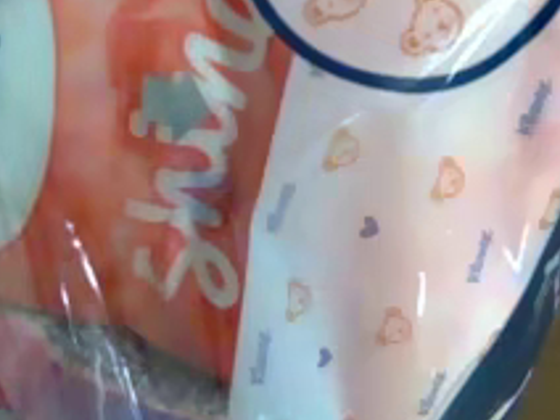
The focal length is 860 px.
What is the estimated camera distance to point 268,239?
73mm

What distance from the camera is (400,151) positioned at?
0.236 feet

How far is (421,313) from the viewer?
0.072 meters

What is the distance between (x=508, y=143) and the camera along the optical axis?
73mm

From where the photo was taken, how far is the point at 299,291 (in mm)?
72

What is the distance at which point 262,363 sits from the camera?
0.072m

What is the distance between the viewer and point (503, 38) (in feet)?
0.238

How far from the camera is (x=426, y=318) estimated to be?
2.83 inches
